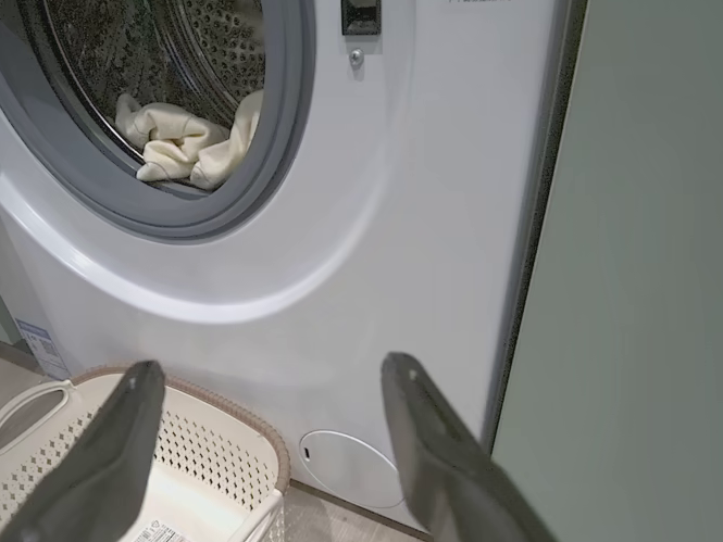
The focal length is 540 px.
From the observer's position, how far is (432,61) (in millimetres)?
278

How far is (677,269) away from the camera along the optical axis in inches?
11.50

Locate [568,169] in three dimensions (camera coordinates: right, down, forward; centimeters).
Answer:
(10.0, -4.9, 28.5)

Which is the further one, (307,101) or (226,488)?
(226,488)

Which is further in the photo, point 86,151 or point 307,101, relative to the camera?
point 86,151

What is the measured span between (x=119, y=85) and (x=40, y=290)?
24.3 cm

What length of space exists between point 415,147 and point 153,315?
313mm

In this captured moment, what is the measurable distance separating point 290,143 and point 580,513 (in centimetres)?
34.5

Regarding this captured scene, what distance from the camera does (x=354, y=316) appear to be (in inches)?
15.43

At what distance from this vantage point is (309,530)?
21.18 inches

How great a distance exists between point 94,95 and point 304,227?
0.294 meters

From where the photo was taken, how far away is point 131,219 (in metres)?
0.458

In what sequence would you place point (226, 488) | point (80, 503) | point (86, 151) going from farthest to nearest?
point (226, 488) → point (86, 151) → point (80, 503)

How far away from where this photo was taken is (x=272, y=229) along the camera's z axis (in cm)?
40.2

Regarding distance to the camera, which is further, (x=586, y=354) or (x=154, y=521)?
(x=154, y=521)

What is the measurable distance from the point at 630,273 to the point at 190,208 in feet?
1.007

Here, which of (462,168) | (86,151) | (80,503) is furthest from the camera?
(86,151)

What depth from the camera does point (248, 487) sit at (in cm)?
52.8

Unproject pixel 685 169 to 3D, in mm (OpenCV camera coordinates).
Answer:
(145, -45, 267)

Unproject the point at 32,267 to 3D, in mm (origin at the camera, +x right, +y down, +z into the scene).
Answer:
(-359, -5, 533)

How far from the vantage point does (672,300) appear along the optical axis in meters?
0.302

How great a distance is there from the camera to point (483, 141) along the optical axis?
29.2 centimetres

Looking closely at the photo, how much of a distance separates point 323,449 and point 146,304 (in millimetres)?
220
